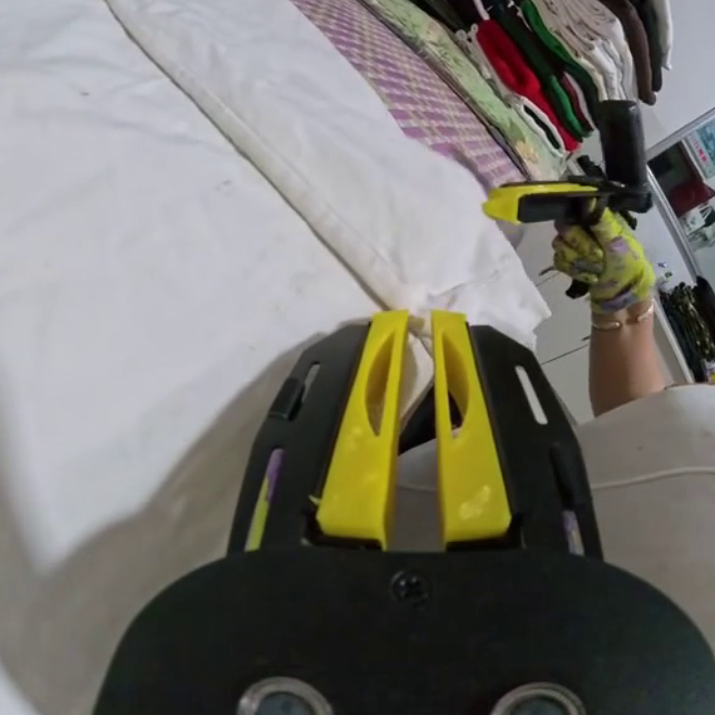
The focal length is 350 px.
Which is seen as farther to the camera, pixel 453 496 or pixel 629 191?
pixel 629 191

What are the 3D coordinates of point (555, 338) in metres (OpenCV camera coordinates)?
(0.968, -0.079, 1.565)

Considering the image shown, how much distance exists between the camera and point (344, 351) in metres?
0.105

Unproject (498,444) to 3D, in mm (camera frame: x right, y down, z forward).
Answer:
(31, 20, 75)

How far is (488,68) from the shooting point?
53.4 centimetres

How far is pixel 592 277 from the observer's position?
0.282m

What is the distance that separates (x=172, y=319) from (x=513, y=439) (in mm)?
114

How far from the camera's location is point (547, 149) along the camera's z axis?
0.683 m

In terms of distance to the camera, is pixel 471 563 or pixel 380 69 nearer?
pixel 471 563

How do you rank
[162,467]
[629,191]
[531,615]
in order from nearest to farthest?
1. [531,615]
2. [162,467]
3. [629,191]

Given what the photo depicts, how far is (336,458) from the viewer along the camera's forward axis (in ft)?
0.258

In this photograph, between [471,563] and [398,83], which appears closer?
[471,563]

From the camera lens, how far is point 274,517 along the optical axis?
0.230 ft

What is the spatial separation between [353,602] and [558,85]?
33.35 inches

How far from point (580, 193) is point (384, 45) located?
0.430 meters

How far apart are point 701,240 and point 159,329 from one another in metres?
4.147

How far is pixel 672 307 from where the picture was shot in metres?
1.284

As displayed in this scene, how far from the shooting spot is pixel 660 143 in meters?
1.081

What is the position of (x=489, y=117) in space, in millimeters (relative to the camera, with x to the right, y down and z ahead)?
(227, -439, 519)

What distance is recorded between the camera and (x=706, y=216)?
2058mm

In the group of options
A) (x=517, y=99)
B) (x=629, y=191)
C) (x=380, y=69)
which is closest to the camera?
(x=629, y=191)

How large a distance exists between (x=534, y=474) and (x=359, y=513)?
0.038m

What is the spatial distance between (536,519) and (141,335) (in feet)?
0.410
